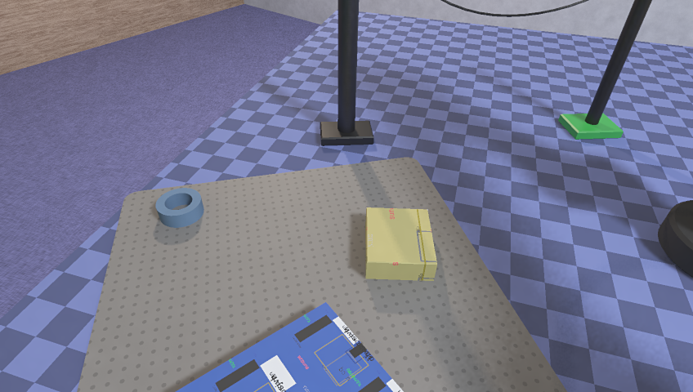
the box seen at (399, 245) camera distance ... 45.6 centimetres
point (595, 326) camera distance ... 41.6 centimetres
point (363, 100) camera distance ... 77.7 centimetres
point (215, 370) camera distance ... 35.1 centimetres
